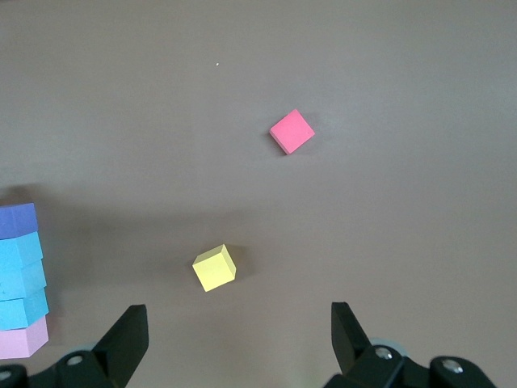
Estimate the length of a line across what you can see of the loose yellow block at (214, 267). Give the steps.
Real size ≈ 7.4 cm
Edge pixels: (197, 277), (231, 259)
Apparent size = √((231 - 197)² + (277 - 259)²) = 38 px
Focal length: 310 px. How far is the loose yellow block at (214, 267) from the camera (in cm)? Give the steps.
Distance from the camera = focal length · real size / apparent size = 310 · 7.4 / 38 = 60.4 cm
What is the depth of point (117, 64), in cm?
61.3
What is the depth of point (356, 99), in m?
0.62
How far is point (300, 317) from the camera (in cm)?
66.9
